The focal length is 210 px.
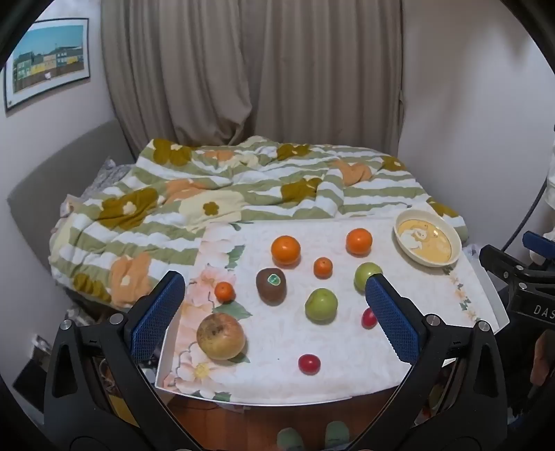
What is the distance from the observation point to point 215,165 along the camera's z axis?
1.094 meters

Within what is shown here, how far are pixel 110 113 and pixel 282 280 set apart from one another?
1728mm

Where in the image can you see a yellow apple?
[220,335]

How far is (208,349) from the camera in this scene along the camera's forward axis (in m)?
0.239

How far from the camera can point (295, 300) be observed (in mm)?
353

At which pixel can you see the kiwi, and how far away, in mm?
[271, 285], 339 mm

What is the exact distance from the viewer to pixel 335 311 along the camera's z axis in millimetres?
304

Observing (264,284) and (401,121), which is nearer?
(264,284)

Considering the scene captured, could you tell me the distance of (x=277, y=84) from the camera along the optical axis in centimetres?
126.8

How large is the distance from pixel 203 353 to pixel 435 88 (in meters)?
1.499

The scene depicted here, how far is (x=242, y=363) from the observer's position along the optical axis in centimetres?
26.4

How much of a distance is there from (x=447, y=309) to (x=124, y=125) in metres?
1.956

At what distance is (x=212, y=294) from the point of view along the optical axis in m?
0.364

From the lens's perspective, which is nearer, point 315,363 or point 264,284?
point 315,363

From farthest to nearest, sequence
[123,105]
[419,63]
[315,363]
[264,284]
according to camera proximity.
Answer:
[123,105]
[419,63]
[264,284]
[315,363]

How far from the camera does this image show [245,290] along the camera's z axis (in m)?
0.373

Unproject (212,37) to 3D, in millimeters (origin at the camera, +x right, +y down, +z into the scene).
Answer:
(-392, -1083, 948)

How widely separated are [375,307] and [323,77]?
4.903ft

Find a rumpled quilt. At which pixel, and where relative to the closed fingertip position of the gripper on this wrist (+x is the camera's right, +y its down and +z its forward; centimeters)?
(208, 194), offset (-28.9, -11.1, 75.2)

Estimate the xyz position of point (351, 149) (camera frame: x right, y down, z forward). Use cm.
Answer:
(51.5, -43.8, 136.4)
